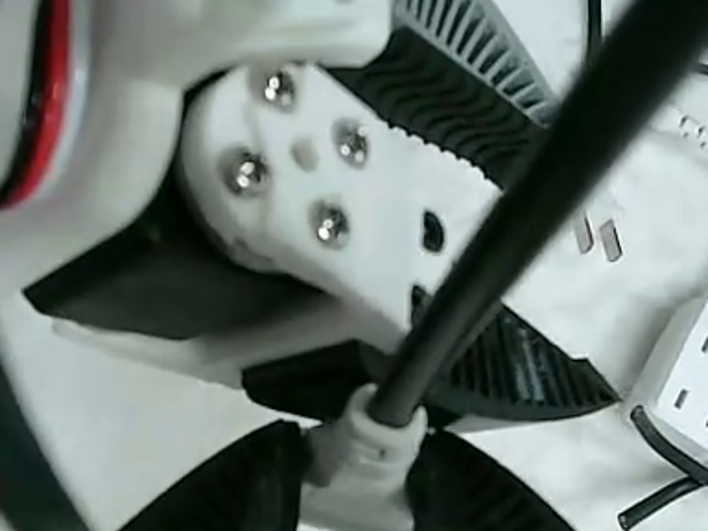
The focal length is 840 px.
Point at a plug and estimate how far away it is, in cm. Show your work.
Position in the image: (367, 482)
Edges: (313, 457), (410, 470)
Apparent size = sqrt((410 - 313)^2 + (470 - 457)^2) = 98 px
Actual size ≈ 1.6 cm
Distance from the camera = focal length * actual size / apparent size = 840 * 1.6 / 98 = 13.7 cm
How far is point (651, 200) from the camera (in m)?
0.313
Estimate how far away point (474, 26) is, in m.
0.131
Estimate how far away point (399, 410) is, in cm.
11.6
